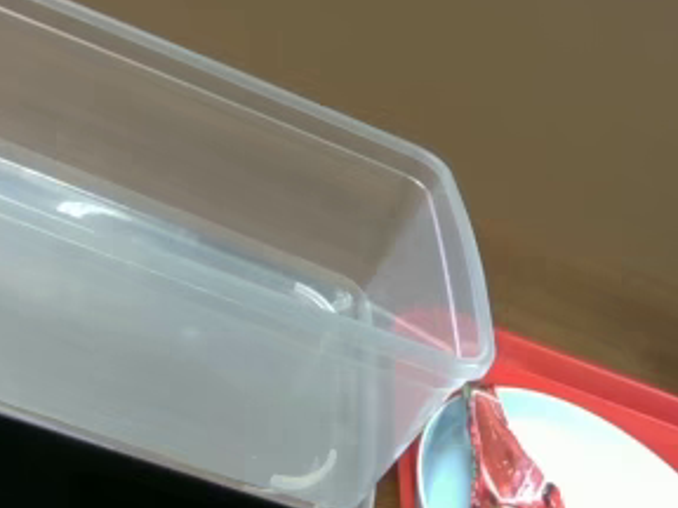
Input: Judging from the image, how far is the spot at pixel (594, 372) from the spot at pixel (337, 426)? I need it in mm.
Output: 253mm
Input: Tell me the depth offset from the spot at pixel (175, 368) to the spot at pixel (594, 372). I need it in mm.
Output: 212mm
Input: Is the spot at pixel (267, 76) set back farther from the camera than the spot at pixel (243, 353)? Write 1 for yes and 0 for no.
Output: 1
Input: what is distance of the spot at pixel (60, 205) to the camera
I need it in mm.
Output: 399mm
Input: What is the Euclidean distance between the spot at pixel (544, 325) and the spot at pixel (243, 353)? I need it in mm.
Output: 327mm
Input: I want to know how far the spot at pixel (337, 426) is from the camera. I need it in mm.
Output: 289mm
Input: Estimate the camera's range to the spot at pixel (544, 325). I need it in mm.
Output: 541mm
